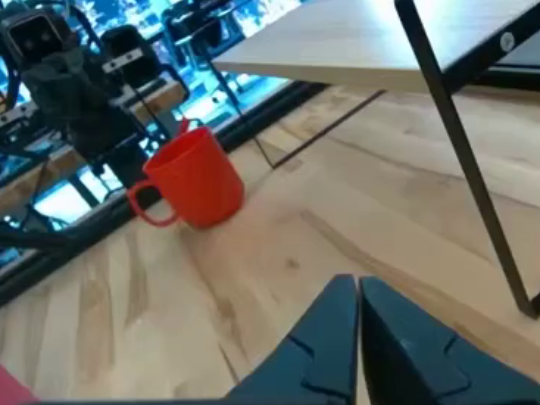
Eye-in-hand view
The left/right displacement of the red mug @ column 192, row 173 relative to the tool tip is 14.8 cm to the left.
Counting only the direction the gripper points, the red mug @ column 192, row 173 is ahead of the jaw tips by 39.3 cm.
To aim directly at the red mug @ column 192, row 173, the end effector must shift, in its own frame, down.
